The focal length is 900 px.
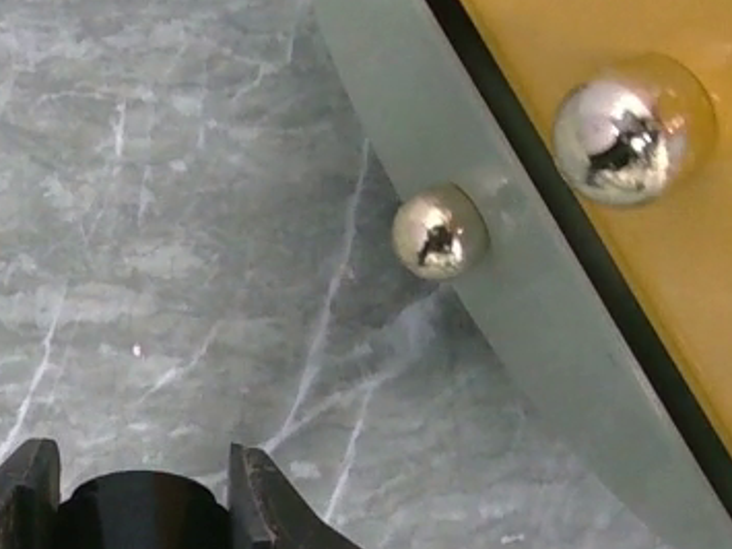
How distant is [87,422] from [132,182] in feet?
0.244

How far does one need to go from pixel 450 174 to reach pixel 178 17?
11.1 cm

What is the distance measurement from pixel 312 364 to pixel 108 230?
0.075 meters

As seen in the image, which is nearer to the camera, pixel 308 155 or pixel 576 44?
pixel 576 44

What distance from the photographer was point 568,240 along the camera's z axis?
20.0cm

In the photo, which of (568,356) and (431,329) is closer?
(568,356)

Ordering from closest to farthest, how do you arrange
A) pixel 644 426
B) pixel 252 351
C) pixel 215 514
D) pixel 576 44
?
pixel 215 514, pixel 576 44, pixel 644 426, pixel 252 351

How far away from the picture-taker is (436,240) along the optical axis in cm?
22.1

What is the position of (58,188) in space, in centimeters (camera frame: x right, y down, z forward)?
(-9.4, -2.7, 26.4)

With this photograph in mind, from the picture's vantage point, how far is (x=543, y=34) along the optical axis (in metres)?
0.172

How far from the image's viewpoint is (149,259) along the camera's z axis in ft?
0.878

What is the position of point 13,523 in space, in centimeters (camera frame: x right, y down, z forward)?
(-4.6, 3.2, 10.9)

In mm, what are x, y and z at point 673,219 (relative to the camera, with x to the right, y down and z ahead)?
(51, -9, 169)

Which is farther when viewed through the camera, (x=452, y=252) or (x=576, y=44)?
(x=452, y=252)

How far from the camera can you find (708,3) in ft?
0.453

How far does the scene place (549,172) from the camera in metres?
0.200

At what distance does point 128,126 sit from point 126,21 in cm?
3.3

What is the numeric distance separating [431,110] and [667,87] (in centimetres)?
7.4

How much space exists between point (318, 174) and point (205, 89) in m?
0.044

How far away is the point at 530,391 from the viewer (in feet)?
0.818

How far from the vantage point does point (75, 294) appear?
262 millimetres

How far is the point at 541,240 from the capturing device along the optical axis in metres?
0.198

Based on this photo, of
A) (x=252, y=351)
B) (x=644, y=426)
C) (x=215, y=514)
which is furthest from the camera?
(x=252, y=351)
